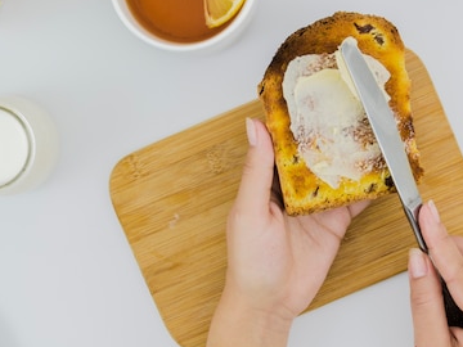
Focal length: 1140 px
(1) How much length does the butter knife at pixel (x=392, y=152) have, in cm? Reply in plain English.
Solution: The true length of the butter knife at pixel (x=392, y=152), not its pixel size, is 18.4 cm.
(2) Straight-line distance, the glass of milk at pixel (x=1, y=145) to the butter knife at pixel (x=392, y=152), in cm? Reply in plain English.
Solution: Taking depth into account, the glass of milk at pixel (x=1, y=145) and the butter knife at pixel (x=392, y=152) are 25.2 cm apart.
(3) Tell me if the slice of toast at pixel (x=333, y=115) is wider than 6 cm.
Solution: yes
